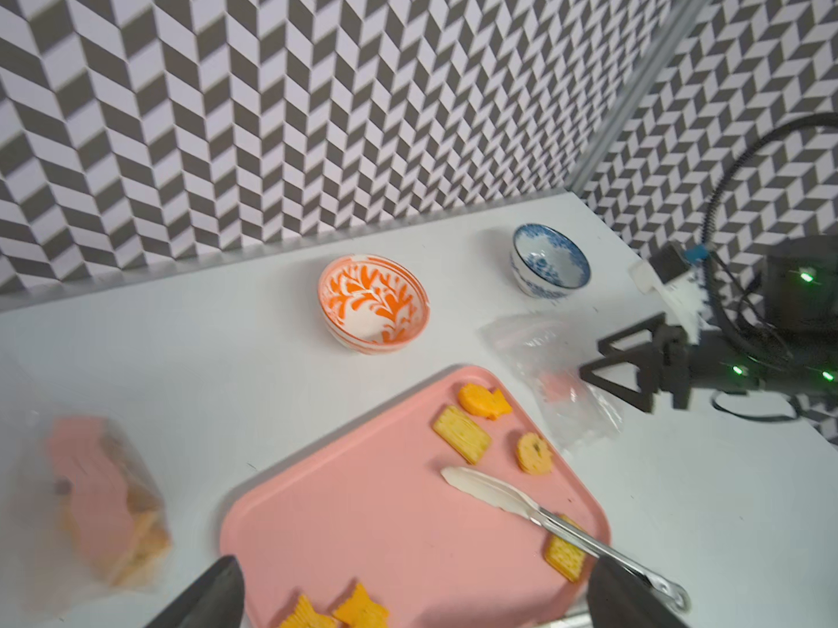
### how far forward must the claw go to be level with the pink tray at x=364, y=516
Roughly 174 mm.

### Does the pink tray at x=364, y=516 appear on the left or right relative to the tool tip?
Hmm, left.

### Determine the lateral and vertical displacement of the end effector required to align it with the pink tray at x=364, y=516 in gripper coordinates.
The gripper should go 30 mm to the left and 183 mm down.

